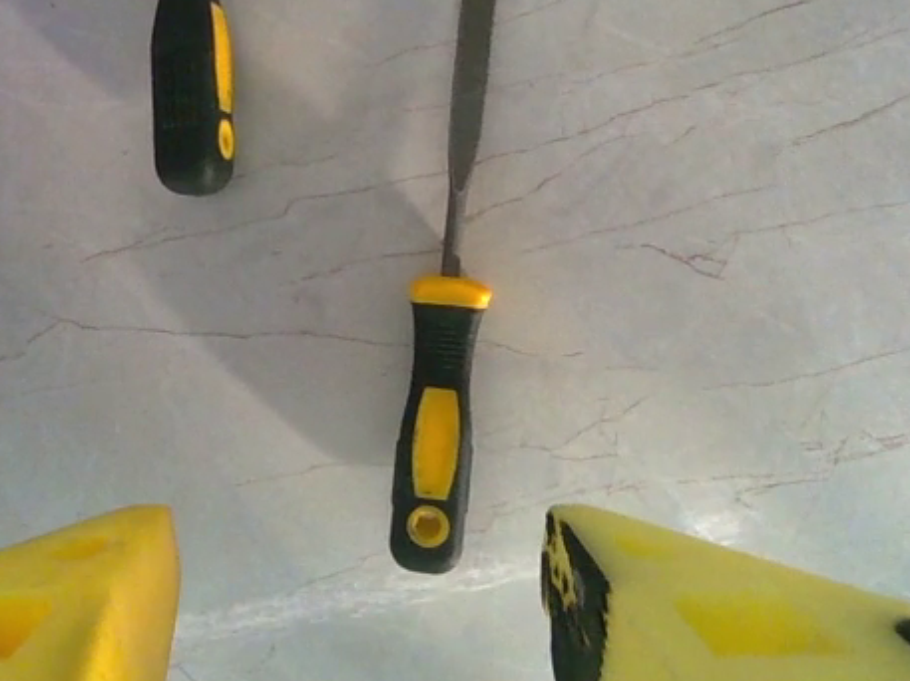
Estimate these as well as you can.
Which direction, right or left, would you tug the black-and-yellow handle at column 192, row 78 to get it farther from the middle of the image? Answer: left
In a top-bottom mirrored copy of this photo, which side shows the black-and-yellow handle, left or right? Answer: left
